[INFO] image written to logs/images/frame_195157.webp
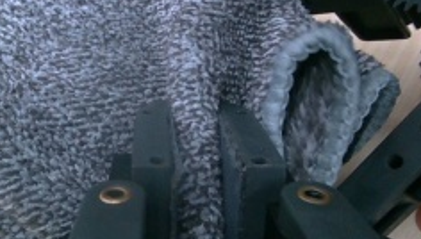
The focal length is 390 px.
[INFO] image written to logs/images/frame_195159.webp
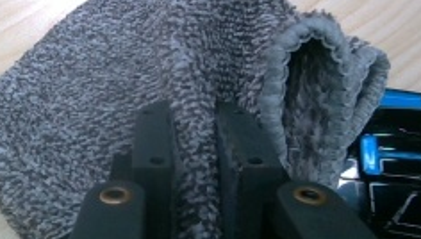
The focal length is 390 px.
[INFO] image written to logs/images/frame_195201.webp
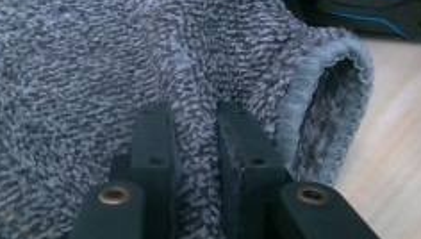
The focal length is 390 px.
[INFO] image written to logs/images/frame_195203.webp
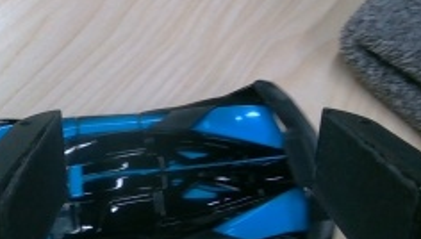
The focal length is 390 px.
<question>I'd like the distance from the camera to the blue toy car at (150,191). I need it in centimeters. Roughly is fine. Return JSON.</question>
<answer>{"answer_cm": 13}</answer>
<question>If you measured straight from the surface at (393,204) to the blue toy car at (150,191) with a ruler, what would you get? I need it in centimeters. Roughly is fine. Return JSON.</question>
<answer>{"answer_cm": 7}</answer>
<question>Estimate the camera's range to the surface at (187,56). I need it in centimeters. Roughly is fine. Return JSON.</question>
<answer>{"answer_cm": 20}</answer>
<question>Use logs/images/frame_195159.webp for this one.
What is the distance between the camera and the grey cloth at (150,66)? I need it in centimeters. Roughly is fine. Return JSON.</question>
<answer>{"answer_cm": 10}</answer>
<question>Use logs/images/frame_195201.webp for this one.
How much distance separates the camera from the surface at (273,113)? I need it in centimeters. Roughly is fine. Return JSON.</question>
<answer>{"answer_cm": 9}</answer>
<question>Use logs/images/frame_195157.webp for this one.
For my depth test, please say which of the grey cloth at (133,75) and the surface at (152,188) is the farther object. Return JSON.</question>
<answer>{"answer": "grey cloth at (133,75)"}</answer>
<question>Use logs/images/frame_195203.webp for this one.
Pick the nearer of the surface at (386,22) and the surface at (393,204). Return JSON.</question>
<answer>{"answer": "surface at (393,204)"}</answer>
